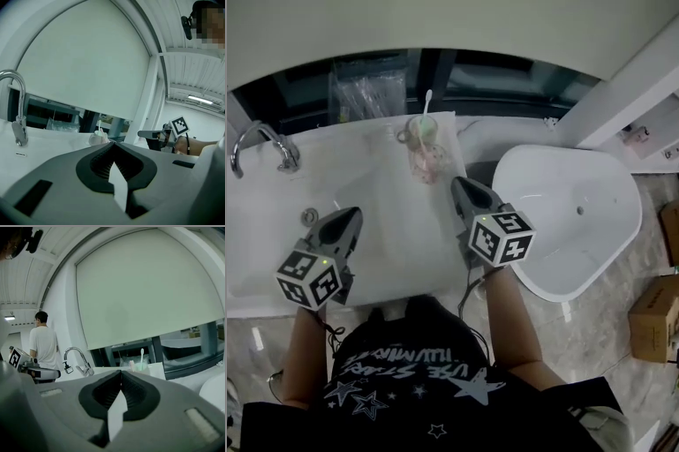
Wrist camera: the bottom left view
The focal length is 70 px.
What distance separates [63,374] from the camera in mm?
658

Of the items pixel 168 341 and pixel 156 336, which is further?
pixel 168 341

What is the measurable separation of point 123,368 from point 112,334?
327mm

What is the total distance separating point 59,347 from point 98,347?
70.8 cm

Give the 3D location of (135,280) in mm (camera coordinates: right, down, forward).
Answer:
(196, -526, 445)

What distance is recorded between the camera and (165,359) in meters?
0.90

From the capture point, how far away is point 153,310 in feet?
1.41

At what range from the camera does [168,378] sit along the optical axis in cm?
51.8

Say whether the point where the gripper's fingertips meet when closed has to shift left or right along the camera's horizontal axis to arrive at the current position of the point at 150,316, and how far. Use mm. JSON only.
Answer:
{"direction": "right", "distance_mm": 288}

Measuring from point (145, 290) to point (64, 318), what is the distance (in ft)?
3.00

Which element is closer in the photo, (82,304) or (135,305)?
(135,305)

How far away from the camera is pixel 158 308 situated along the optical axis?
412mm

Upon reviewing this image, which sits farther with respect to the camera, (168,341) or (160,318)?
(168,341)

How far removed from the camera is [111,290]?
565 millimetres

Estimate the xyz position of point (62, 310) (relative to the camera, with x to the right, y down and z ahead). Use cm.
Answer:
(-66.5, -37.4, 72.8)

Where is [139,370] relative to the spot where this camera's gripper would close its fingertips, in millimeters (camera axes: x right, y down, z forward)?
(114, 91, 159)

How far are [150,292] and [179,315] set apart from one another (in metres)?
0.29

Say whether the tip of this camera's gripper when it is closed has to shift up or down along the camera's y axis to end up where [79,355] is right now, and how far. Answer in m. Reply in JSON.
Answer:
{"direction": "down", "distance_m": 0.144}

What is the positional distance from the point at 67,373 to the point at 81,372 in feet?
1.35

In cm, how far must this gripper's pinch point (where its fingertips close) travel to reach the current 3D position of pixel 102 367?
45.1

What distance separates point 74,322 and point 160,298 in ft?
3.09

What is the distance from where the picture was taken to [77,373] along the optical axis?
1.995 feet

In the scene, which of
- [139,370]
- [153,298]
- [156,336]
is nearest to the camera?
[139,370]

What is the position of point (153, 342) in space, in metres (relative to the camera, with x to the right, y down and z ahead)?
(0.353, 0.026, 0.515)

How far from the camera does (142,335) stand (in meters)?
0.50

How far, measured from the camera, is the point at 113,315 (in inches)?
23.49

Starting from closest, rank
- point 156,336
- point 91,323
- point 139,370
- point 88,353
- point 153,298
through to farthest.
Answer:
1. point 139,370
2. point 153,298
3. point 156,336
4. point 91,323
5. point 88,353
